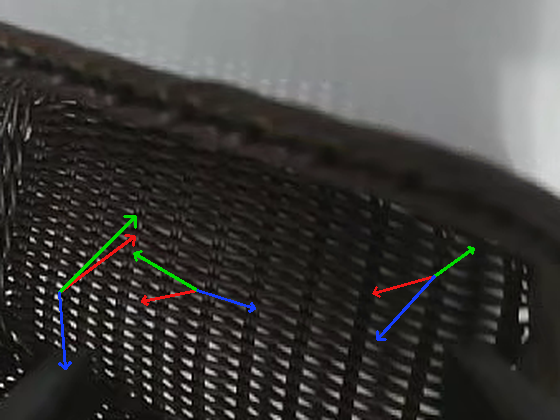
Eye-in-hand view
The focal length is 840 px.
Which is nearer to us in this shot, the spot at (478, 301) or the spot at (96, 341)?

the spot at (478, 301)

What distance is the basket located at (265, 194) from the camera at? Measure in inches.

around 13.5 in

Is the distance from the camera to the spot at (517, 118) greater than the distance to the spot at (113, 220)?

no

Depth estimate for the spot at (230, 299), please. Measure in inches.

around 13.8 in

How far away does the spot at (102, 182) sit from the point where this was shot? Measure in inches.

around 14.9 in

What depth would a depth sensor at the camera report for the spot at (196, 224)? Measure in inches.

around 14.1 in

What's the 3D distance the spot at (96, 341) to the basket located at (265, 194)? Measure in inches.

around 4.2 in

